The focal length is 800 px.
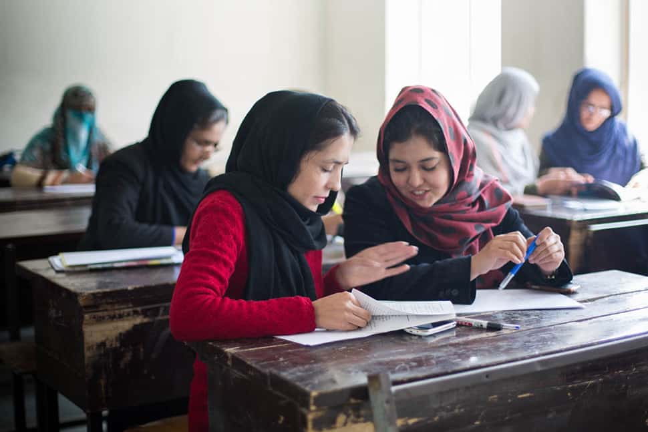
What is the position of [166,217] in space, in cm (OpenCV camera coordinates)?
(-59, 0, 296)

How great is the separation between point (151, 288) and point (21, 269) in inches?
18.9

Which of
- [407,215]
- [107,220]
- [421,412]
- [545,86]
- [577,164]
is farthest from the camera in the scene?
[545,86]

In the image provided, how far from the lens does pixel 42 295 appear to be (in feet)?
6.97

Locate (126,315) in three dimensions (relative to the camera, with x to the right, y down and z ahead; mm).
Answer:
(-489, 246, 1975)

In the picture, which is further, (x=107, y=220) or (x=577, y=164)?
(x=577, y=164)

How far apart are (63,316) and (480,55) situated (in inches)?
170

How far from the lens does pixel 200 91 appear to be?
2910 mm

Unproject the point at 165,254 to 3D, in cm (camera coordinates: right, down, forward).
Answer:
(-46, 11, 231)

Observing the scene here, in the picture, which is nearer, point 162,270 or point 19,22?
point 162,270

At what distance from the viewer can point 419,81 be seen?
6.52m

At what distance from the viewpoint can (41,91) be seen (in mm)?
6641

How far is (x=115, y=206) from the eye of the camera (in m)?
2.78

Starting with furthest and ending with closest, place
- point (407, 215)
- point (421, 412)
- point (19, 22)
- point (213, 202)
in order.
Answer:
point (19, 22), point (407, 215), point (213, 202), point (421, 412)

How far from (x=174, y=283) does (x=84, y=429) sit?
118 centimetres

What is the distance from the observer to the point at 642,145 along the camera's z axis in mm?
4258

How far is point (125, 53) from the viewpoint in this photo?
6.91 meters

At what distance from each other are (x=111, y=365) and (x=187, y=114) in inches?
46.5

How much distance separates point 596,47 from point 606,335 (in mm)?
3604

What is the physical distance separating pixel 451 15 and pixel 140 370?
478 centimetres

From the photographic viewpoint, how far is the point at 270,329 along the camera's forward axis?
1379 millimetres

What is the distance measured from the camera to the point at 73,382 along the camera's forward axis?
200 centimetres
